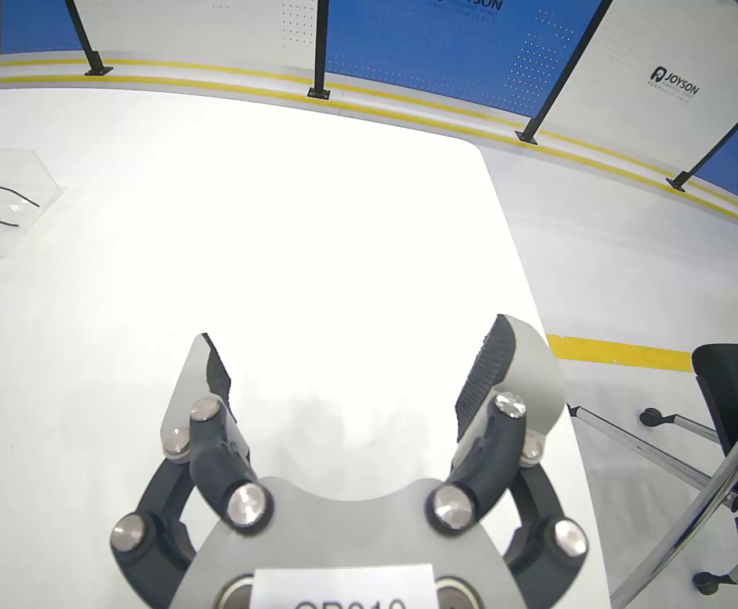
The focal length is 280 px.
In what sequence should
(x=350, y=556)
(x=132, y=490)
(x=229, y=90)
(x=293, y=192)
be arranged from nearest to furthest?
(x=350, y=556) < (x=132, y=490) < (x=293, y=192) < (x=229, y=90)

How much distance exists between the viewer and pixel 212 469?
6.6cm

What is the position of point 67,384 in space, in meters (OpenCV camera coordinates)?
(-0.182, 0.052, 0.169)

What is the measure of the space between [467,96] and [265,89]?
50.53 inches

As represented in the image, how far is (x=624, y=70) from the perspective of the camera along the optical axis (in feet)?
5.002

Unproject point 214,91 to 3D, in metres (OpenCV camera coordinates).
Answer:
(-0.823, -1.230, 1.575)

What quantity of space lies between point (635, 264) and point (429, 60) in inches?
64.77

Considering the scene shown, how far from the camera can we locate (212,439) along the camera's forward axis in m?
0.073

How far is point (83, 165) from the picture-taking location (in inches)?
11.01

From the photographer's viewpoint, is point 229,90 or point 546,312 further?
point 229,90

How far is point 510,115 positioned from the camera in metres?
1.871

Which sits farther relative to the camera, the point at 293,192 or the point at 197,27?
the point at 197,27

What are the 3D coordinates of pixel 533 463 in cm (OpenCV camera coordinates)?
(4.8, 4.4, 7.3)

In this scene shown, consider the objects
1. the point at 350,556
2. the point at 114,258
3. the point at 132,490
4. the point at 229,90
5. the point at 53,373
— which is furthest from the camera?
the point at 229,90

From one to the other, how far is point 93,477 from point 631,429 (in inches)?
52.30

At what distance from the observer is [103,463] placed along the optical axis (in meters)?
0.150

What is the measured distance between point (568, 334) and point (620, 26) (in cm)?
187.8

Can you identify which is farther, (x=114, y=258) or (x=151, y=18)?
(x=151, y=18)

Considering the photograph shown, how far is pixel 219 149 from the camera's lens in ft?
1.056

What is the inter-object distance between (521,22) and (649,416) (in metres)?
1.995

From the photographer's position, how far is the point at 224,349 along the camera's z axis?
196 mm

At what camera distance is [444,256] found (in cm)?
27.4

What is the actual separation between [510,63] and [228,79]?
5.632 feet
